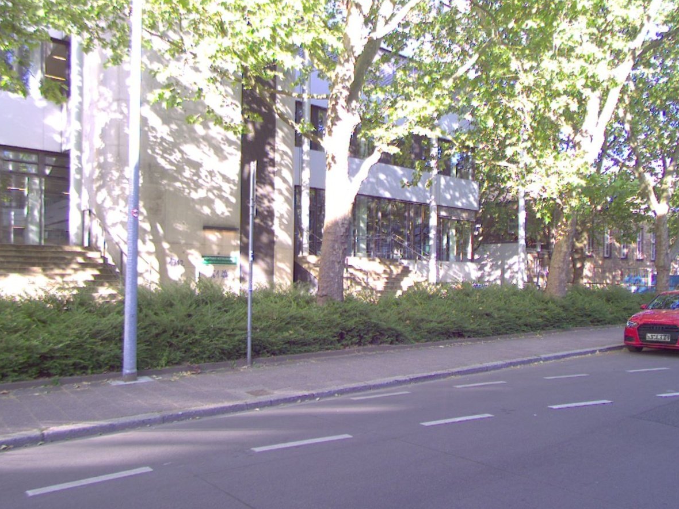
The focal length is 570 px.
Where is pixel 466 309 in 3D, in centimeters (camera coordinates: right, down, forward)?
(307, 128, 1382)

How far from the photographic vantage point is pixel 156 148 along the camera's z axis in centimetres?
1678

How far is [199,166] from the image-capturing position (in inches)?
696

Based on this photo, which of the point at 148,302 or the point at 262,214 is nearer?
the point at 148,302

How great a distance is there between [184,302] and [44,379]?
235 centimetres

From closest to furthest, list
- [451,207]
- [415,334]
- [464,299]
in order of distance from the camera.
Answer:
[415,334]
[464,299]
[451,207]

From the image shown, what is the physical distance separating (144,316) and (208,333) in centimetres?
110

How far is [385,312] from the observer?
12.0 meters

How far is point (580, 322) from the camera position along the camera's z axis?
660 inches

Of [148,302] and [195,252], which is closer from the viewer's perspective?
[148,302]

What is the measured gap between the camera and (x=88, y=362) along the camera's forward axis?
7785 mm

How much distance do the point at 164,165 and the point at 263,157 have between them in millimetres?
3561

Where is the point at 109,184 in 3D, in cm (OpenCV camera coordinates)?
(-667, -195, 1648)

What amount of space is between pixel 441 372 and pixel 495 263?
36581 mm

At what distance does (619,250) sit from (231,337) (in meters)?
52.1

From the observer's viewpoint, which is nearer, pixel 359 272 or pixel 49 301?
pixel 49 301

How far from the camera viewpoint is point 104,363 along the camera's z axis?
7.98 meters

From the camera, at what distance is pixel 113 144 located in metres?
16.5

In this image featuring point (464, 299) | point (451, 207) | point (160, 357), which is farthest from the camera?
point (451, 207)

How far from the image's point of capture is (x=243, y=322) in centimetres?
959

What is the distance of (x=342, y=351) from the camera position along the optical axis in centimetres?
1061

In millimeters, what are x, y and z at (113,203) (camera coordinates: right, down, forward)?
(-6534, -1406, 16441)

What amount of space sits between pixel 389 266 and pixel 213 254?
7966 millimetres
